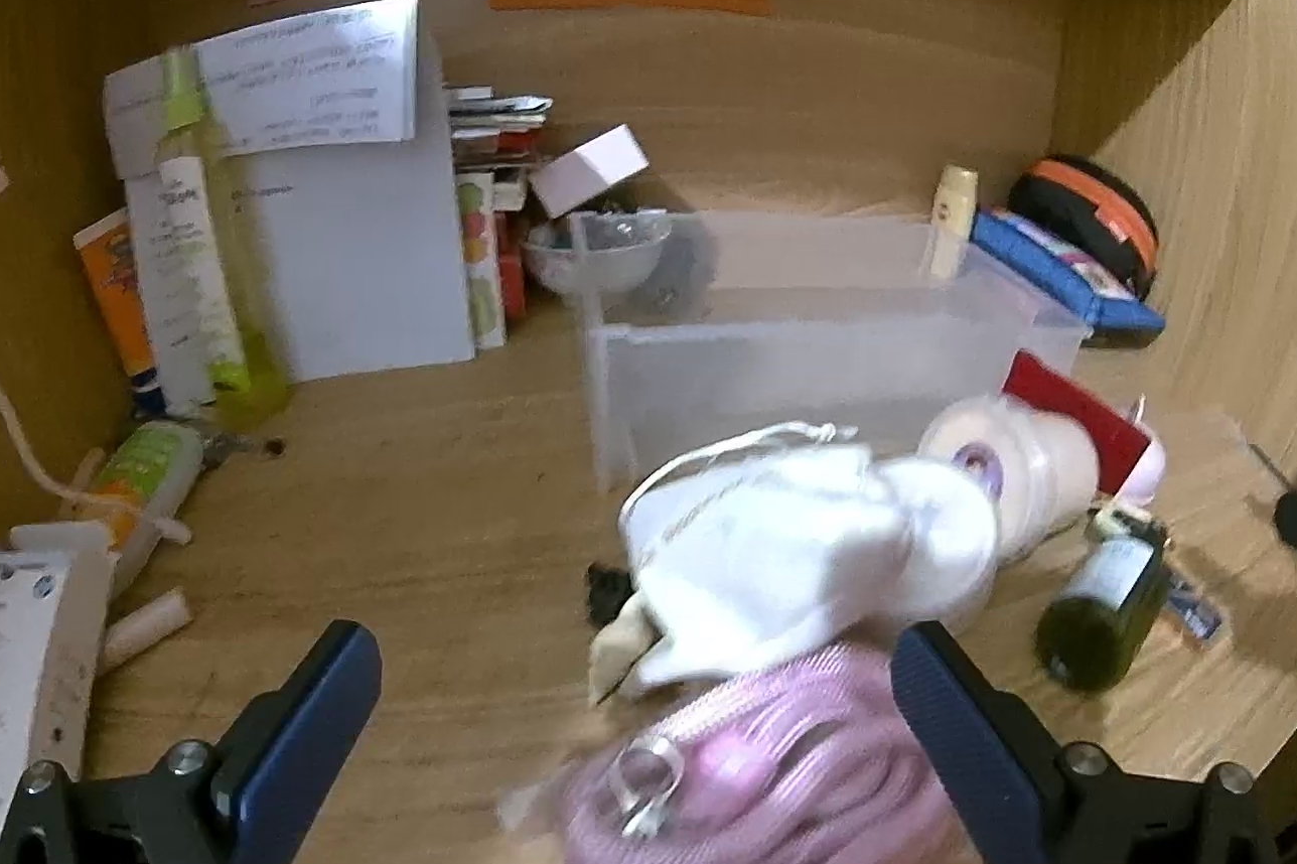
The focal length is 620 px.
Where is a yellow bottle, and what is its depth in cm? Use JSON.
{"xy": [219, 256], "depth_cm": 26.3}
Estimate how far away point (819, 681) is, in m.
0.16
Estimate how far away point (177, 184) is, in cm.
23.3
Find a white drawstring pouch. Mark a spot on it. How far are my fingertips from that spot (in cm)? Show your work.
Where the fingertips would meet: pixel (634, 613), depth ≈ 13.1 cm
White drawstring pouch: pixel (755, 556), depth ≈ 16.3 cm
Ahead = object depth - fingertip depth = 16.3 - 13.1 = 3.2 cm
Right of the fingertips ≈ 3.3 cm
Down from the fingertips ≈ -0.7 cm
Distance = √(ahead² + right² + down²) = √(3.2² + 3.3² + (-0.7)²) = 4.6 cm
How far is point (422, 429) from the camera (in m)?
0.31
